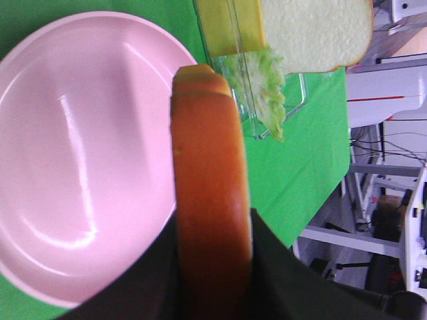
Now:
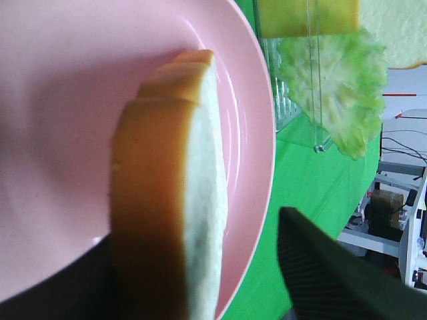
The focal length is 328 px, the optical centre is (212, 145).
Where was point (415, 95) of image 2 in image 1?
[403, 96]
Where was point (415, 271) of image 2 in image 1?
[416, 271]
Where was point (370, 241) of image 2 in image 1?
[371, 243]
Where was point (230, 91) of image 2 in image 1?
hidden
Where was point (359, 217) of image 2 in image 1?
[366, 223]
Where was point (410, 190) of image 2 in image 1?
[406, 190]
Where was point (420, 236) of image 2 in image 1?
[420, 235]
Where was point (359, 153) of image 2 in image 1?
[278, 135]
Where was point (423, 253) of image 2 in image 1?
[425, 252]
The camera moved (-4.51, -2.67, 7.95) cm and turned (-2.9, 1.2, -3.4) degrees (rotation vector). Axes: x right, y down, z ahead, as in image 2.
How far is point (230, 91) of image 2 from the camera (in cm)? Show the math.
In image 1: hidden, so can't triangulate
Estimated depth ≈ 22.0 cm
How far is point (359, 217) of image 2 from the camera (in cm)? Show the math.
In image 1: (366, 223)
Lens distortion: small
Without the rotation = (366, 223) rotated by (2.9, -1.2, 3.4) degrees = (352, 214)
Shift in x = 352 - 359 = -7 px, too small to triangulate
Estimated depth ≈ 356.1 cm
